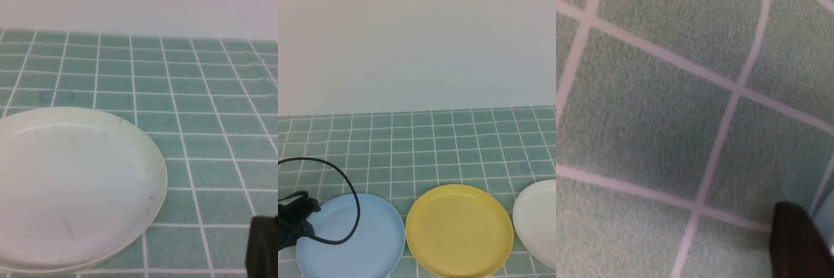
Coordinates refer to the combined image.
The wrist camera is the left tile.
Which has the larger distance to the camera, point (21, 257) or the white plate at (50, 185)? The white plate at (50, 185) is more distant.
Range to point (204, 100)? 17.0 in from the camera.
Say the depth of point (258, 143). 15.0 in from the camera.
Guess how far point (131, 210) is from the lens. It's about 11.6 in away.
Depth estimate for point (206, 39), please. 21.7 in, roughly.
Please tell me the depth of point (210, 221) as seen from the camera. Point (210, 221) sits about 11.7 in away.
Is point (56, 183) out past 20 in from the camera? Answer yes or no. no
Measure how far the white plate at (50, 185) and point (258, 143) are from each other. About 8.7 in.
